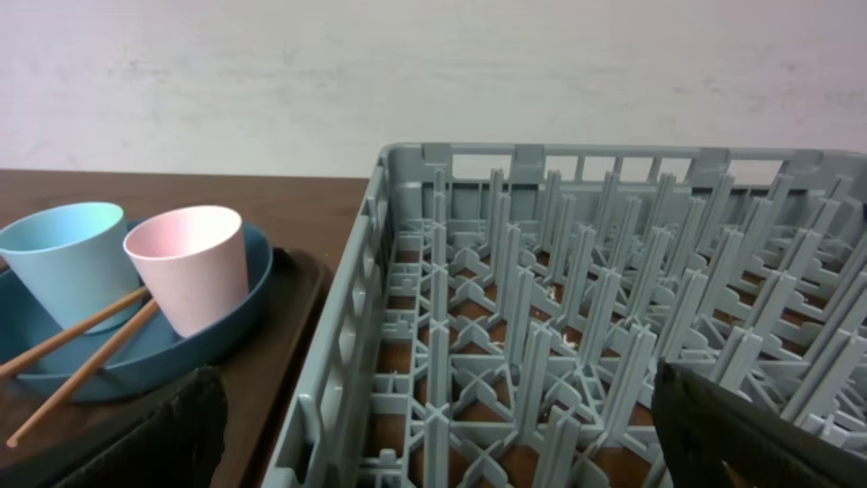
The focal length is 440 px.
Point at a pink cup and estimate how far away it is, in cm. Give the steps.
Pixel: (209, 275)
Opposite edges: (149, 290), (242, 234)
Size in the image = √((242 - 149)² + (290 - 234)²) = 109 px
Physical size ≈ 7.1 cm
Distance = focal length × physical size / size in the image = 440 × 7.1 / 109 = 28.7 cm
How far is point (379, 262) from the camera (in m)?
0.35
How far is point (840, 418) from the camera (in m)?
0.27
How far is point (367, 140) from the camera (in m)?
0.59
